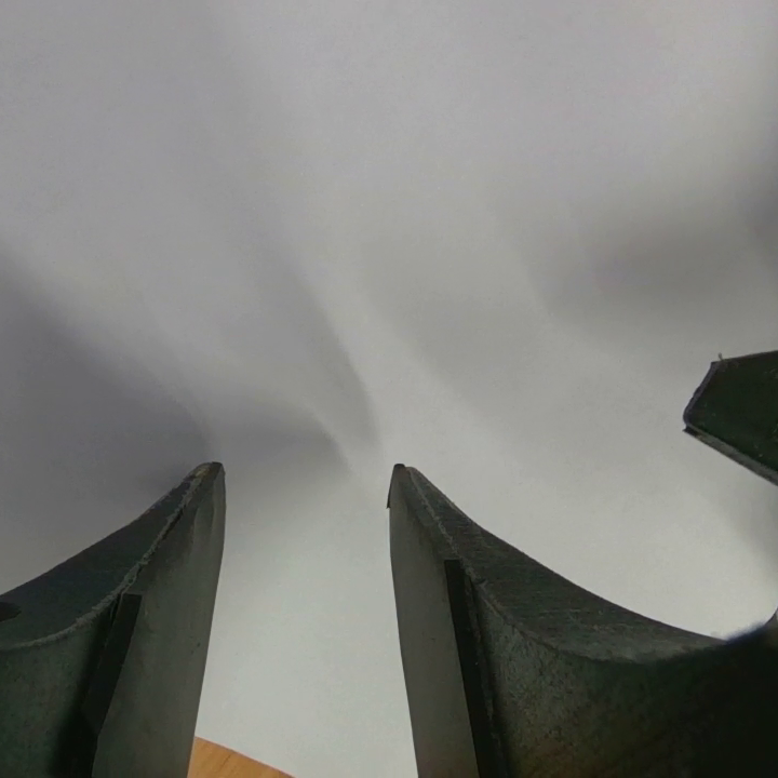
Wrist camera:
- How far forward along the gripper's pointing direction does the sheet at (x=256, y=195) sit relative to the gripper's fingertips?
- approx. 3.9 centimetres
- How far sideways must you move the gripper to be aligned with the sheet at (x=256, y=195)?
- left 1.0 centimetres
